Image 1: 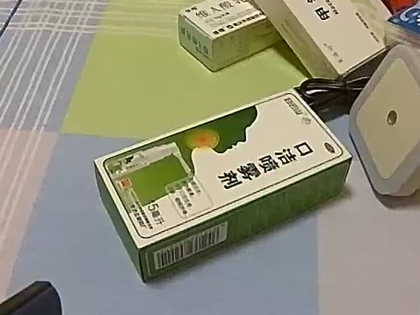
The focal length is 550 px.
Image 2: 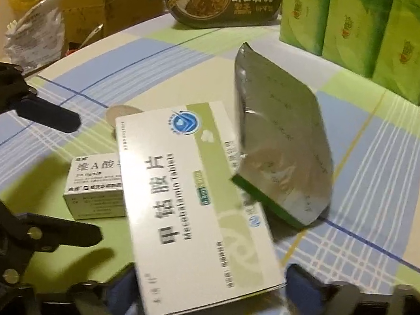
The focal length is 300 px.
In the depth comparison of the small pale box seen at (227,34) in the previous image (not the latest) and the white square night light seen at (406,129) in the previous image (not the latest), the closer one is the white square night light.
